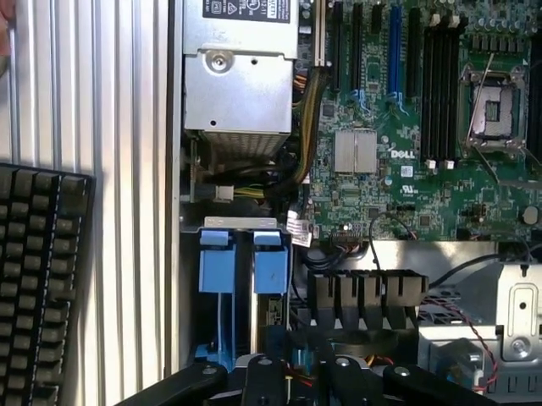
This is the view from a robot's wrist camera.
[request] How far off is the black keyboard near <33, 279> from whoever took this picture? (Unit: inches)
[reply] around 12.2 inches
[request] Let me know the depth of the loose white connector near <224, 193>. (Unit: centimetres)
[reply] around 25.3 centimetres
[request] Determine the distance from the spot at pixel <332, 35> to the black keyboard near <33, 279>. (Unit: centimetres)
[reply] around 37.6 centimetres
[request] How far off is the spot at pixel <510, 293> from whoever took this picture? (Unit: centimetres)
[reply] around 28.2 centimetres
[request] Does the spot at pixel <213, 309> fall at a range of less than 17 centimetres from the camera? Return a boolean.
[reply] false
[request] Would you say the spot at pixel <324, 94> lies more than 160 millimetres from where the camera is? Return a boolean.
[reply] true
